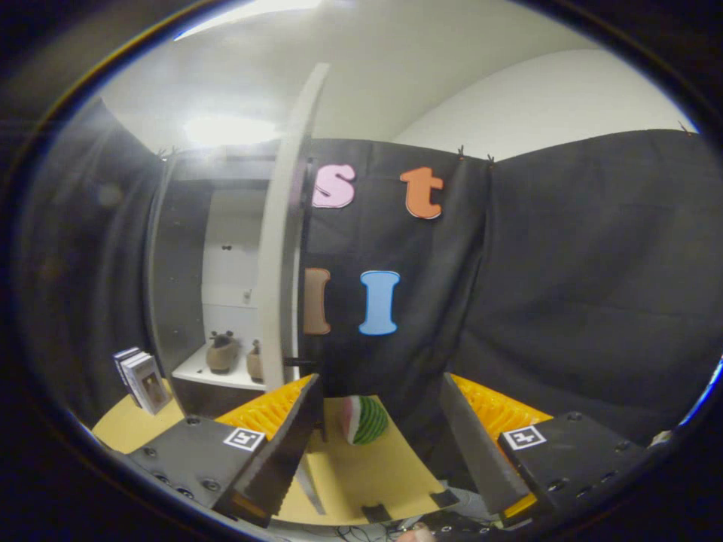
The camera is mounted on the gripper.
1. Is it pixel <521, 354> or pixel <388, 162> that's closer to the camera?
Pixel <521, 354>
2. How far back from the lens is pixel <448, 259> in cm?
Roughly 90.2 cm
3. How far off is pixel <252, 153> from whoever took this picture in cm?
Roughly 42.8 cm
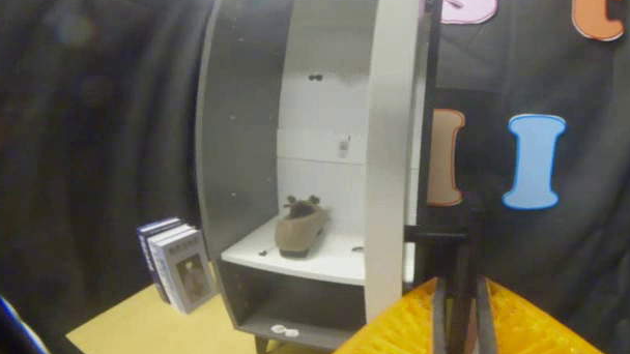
4. Is it pixel <284, 173> or pixel <263, 327> that's closer to the camera?
Pixel <263, 327>
5. How far back from the lens is pixel <600, 201> in cm?
Roughly 64.2 cm
6. How far off is pixel <478, 118> from whoever took this picture in cm?
Roughly 78.3 cm
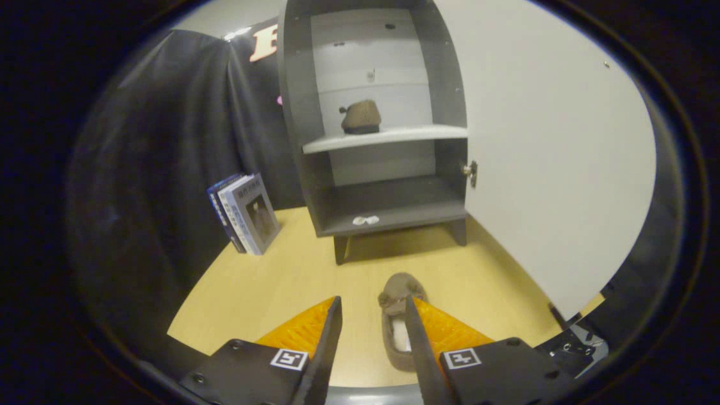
7. Is it pixel <293, 330> or pixel <363, 372> that's closer to the camera?
Pixel <293, 330>
8. How far back from the lens is pixel <422, 168> in cm?
Roughly 68.8 cm
9. How far off is pixel <440, 280> from whoever took this picture in cm?
Roughly 40.1 cm
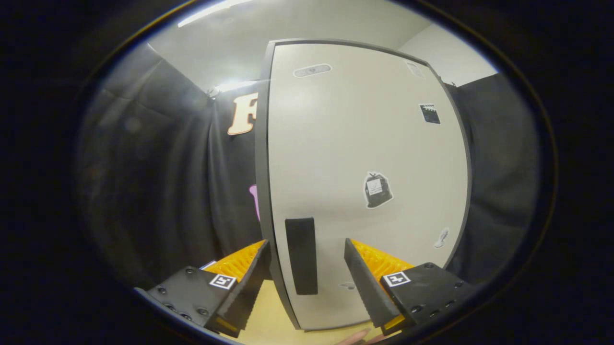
10. Is it pixel <246, 192> or pixel <384, 132> that's closer to the camera?
Pixel <384, 132>
11. How far back from the lens is pixel <313, 210> in cm?
Roughly 17.7 cm
12. How far off is pixel <247, 119> from whoever took this picture in cm?
Roughly 74.3 cm
